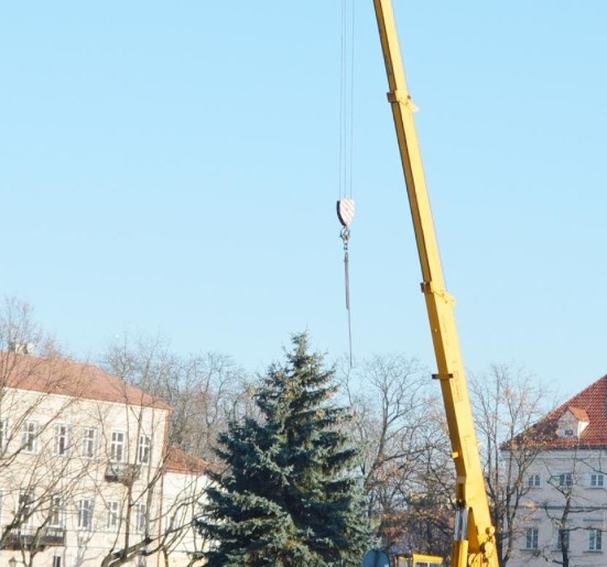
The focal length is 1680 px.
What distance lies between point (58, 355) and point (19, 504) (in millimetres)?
6226

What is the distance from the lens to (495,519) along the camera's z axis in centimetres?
7183

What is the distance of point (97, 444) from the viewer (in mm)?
72038

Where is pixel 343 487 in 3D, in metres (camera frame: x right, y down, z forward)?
(1.19, 6.10, 50.24)

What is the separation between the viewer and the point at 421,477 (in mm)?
74322

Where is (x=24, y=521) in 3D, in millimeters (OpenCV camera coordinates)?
(-10443, 8918, 63081)

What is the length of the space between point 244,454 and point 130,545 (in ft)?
91.6

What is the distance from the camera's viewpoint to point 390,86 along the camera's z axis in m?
38.7

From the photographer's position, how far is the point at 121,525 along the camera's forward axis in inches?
2946

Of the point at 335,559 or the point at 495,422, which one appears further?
the point at 495,422

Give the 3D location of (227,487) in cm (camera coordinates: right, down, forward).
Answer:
(-227, 610, 5029)

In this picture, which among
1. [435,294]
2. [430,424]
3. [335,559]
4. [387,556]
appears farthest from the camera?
[430,424]

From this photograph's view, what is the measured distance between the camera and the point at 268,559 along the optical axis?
162ft

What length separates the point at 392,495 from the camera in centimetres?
7565

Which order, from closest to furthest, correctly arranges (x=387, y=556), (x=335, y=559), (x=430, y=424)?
(x=387, y=556), (x=335, y=559), (x=430, y=424)

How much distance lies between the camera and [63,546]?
240 feet

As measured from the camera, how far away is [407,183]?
127 ft

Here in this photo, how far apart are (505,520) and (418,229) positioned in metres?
37.1

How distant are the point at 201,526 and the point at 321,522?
357cm

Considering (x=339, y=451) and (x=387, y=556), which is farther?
(x=339, y=451)

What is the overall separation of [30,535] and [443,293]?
35.9 m

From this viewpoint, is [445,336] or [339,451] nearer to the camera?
[445,336]

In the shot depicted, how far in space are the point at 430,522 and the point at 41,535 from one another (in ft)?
55.2
